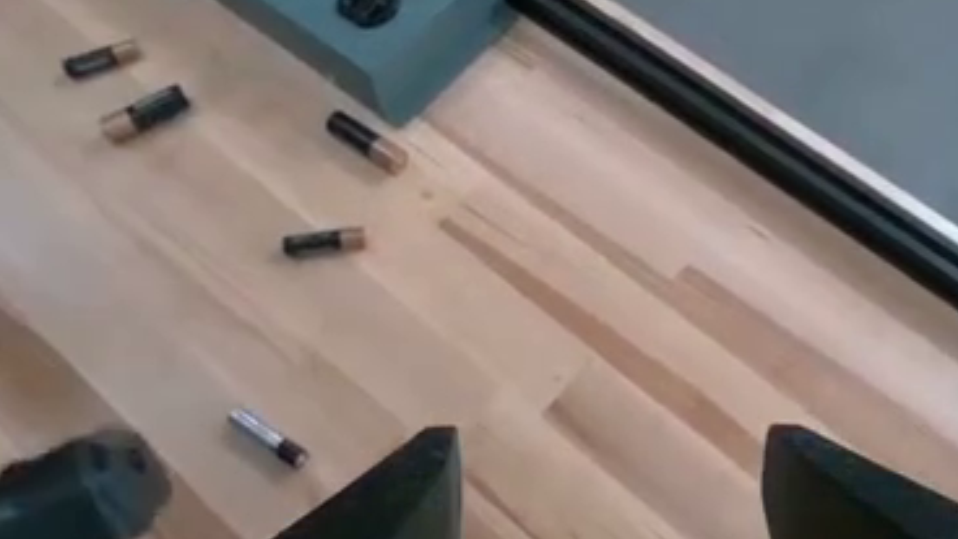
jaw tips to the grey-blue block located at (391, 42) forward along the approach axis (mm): 383
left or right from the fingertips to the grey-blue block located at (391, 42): left
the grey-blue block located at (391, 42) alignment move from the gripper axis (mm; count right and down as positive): [-94, -35]
